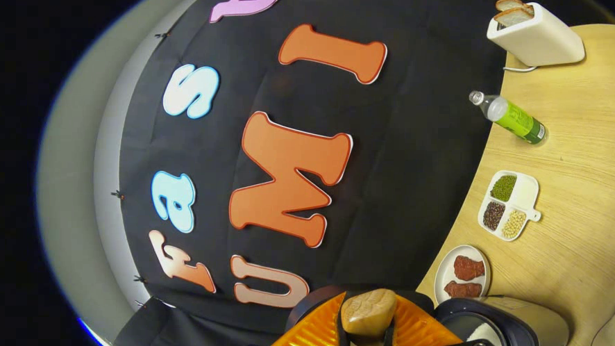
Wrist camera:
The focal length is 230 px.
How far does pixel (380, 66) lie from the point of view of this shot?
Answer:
About 53.8 cm
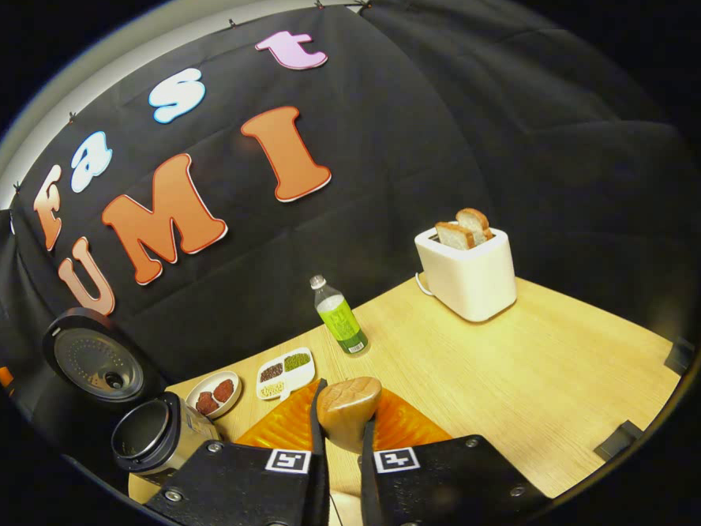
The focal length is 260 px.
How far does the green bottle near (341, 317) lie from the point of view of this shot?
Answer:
About 47.5 cm
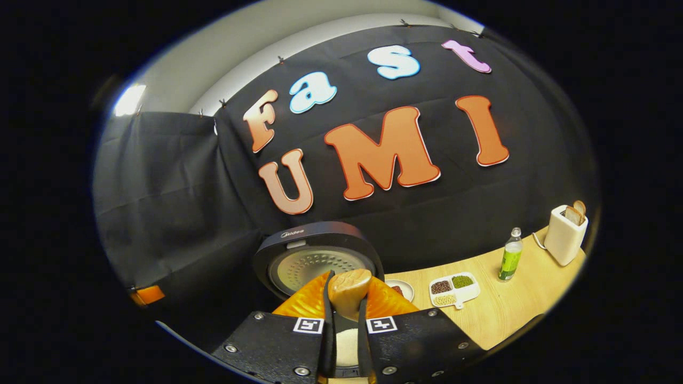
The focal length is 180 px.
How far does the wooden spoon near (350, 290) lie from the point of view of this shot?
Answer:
About 9.4 cm
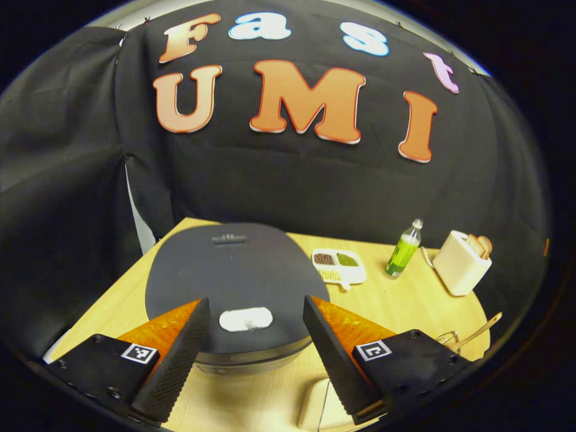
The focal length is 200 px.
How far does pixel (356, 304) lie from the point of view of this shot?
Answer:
About 42.1 cm
